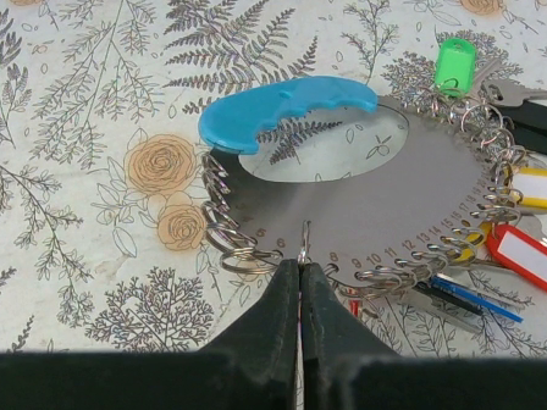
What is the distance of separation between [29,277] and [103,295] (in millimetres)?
40

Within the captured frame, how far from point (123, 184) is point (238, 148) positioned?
9.6cm

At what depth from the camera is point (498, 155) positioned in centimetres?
22.5

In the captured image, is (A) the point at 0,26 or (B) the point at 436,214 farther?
(A) the point at 0,26

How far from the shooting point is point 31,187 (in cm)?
26.9

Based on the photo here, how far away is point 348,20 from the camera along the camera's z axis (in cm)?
31.3

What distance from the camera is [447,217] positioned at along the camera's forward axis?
0.193 m

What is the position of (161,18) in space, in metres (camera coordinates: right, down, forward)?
(-0.073, -0.122, 0.320)

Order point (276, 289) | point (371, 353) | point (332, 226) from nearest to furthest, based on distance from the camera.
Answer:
1. point (371, 353)
2. point (276, 289)
3. point (332, 226)

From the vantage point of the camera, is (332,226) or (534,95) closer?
(332,226)

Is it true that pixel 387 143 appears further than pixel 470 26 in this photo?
No

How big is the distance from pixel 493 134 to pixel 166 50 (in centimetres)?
20.2

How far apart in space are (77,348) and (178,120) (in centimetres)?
13.5

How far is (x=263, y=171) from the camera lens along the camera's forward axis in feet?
0.873

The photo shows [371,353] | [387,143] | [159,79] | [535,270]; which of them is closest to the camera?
[371,353]

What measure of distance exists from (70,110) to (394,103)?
19.2 centimetres

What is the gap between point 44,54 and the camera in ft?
1.020

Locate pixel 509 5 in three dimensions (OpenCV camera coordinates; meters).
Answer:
(0.159, -0.135, 0.313)

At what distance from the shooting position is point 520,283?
0.231 meters

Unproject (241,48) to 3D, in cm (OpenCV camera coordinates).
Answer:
(-2.0, -9.9, 30.6)

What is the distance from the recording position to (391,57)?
29.8 centimetres

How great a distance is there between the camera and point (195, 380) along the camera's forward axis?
0.110 ft

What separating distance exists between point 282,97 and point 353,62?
8.7 cm
